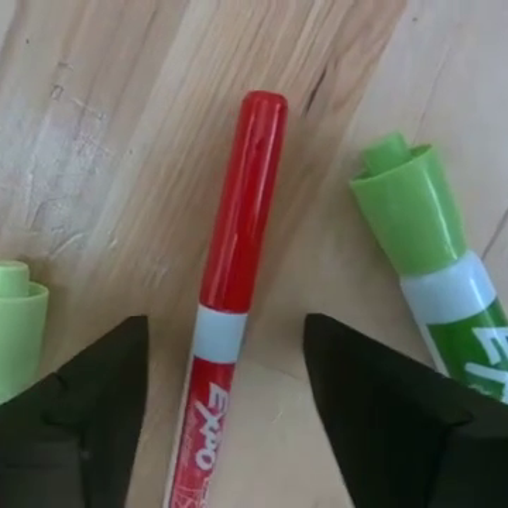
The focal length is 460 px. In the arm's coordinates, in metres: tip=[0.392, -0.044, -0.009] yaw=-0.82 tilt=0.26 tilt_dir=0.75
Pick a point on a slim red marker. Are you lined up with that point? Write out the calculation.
Slim red marker: pixel (220, 295)
Spot straight below the gripper: (231, 338)
Error right in the picture ≈ -0.003 m
Error up in the picture ≈ 0.013 m
Picture right, in the arm's axes = (cos(yaw), sin(yaw)) = (cos(-0.82), sin(-0.82)) = (0.682, -0.731)
Picture up, in the arm's axes = (-sin(yaw), cos(yaw)) = (0.731, 0.682)
Move = error right × picture right + error up × picture up = -0.003 × (0.682, -0.731) + 0.013 × (0.731, 0.682) = (0.007, 0.011) m
New position = tip + move = (0.392, -0.044) + (0.007, 0.011) = (0.399, -0.033) m
Distance to move = √(0.007² + 0.011²) = 0.013 m
Lined up (within 0.02 m)? 0.013 < 0.02, so yes
